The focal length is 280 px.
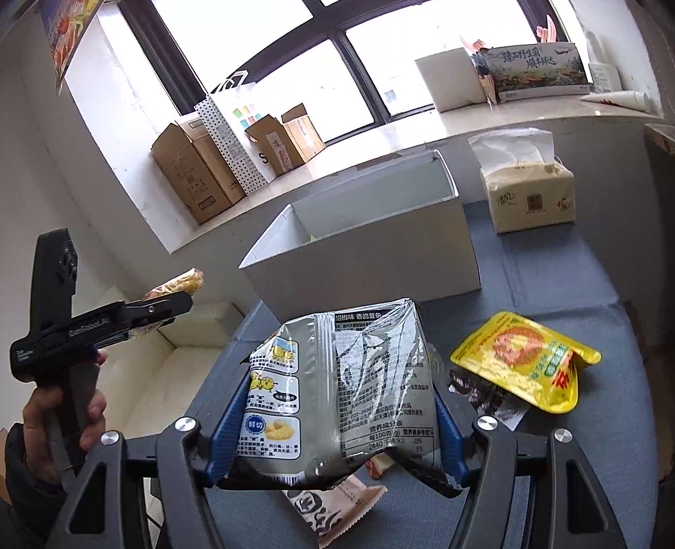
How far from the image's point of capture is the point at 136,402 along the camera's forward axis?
954 mm

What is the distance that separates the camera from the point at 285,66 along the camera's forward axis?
888mm

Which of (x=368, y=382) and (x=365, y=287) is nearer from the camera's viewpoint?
(x=368, y=382)

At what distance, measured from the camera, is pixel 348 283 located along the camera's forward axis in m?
0.335

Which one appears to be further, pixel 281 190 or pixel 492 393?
pixel 281 190

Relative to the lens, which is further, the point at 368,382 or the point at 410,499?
the point at 410,499

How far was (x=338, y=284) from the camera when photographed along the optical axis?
1.120ft

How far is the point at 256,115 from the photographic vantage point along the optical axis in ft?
3.011

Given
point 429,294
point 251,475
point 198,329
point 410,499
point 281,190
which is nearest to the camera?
point 251,475

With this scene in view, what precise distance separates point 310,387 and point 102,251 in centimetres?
153.7

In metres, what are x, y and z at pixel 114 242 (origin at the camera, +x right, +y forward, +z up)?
(-1.060, 1.020, 0.176)

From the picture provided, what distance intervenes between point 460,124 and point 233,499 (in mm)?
694

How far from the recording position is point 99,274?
3.358 feet

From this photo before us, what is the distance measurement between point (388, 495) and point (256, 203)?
0.676 m

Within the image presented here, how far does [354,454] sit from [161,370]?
53.27 inches

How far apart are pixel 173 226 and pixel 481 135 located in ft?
3.364

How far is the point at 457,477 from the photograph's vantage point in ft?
0.189

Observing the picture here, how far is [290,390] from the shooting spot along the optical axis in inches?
3.66

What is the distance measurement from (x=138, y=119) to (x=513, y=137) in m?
1.238

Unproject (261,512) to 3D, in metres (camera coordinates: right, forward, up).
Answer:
(-0.073, 0.189, -0.226)

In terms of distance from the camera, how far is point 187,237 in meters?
0.933

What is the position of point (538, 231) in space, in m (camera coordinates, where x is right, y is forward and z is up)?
(0.285, 0.321, 0.067)

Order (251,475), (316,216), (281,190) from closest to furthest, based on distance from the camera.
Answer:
(251,475)
(316,216)
(281,190)
